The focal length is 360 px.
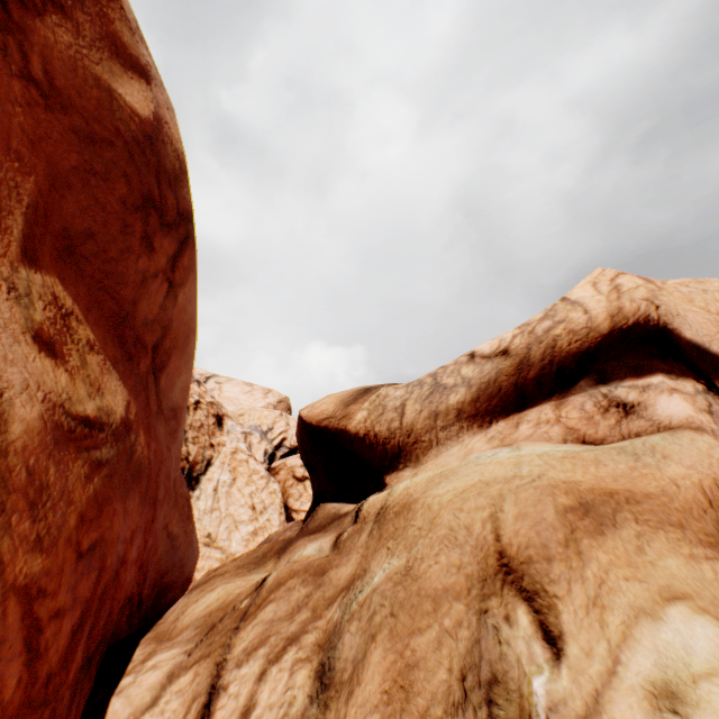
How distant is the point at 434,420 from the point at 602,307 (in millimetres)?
2977

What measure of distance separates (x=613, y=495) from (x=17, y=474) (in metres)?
4.98

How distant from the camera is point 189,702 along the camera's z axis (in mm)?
3473

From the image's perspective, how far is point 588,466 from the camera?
3977 millimetres

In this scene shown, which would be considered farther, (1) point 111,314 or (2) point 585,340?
(2) point 585,340

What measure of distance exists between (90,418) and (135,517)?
1667 millimetres

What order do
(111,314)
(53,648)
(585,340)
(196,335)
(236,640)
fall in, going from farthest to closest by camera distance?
(196,335) → (585,340) → (111,314) → (236,640) → (53,648)

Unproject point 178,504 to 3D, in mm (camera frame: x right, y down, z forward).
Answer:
(-3787, 3037, 7504)

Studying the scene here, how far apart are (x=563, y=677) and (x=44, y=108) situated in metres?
6.42

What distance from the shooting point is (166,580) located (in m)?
7.04

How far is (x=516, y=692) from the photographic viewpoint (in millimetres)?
2477

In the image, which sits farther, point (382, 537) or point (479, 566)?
point (382, 537)

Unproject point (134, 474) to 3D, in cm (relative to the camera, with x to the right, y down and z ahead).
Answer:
(-279, 143, 446)

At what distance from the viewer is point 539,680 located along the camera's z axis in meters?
2.39

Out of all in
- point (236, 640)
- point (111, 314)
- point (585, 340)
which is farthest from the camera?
point (585, 340)

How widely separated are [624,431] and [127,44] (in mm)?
8276

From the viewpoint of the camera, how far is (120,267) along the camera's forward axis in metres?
4.71

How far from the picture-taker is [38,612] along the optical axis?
275 centimetres

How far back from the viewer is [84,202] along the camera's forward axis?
4059 mm

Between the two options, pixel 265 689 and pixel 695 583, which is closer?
pixel 695 583

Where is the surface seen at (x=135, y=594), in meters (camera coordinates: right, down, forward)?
(-3.13, 3.29, 5.02)

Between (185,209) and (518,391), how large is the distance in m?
6.39

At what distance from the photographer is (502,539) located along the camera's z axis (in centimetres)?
321
